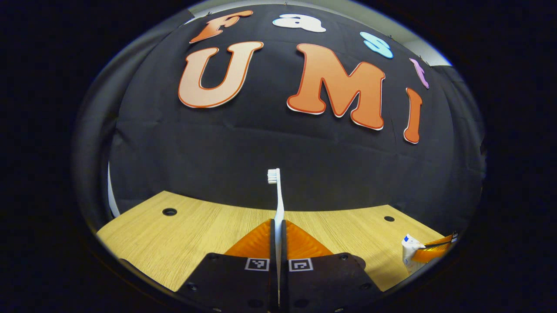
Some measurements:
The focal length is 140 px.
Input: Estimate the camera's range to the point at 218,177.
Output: Somewhere near 460 mm.
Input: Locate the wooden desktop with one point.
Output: 196,234
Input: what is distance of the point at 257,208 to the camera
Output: It's about 509 mm away.
